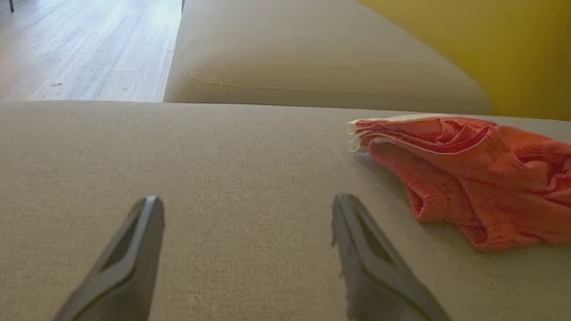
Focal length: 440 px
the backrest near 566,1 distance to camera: 689mm.
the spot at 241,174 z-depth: 369mm.
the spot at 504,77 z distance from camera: 799mm.
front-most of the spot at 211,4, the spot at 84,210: The spot at 84,210.
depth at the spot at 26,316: 231mm.
